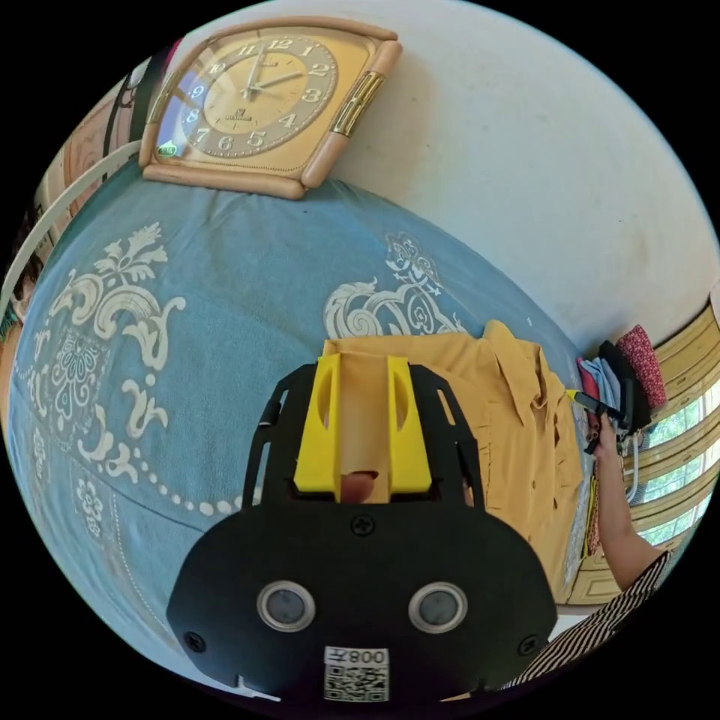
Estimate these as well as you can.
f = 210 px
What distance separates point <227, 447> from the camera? about 5.8 inches
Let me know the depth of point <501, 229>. about 16.5 inches
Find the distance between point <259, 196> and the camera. about 10.2 inches
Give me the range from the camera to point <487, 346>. about 11.5 inches
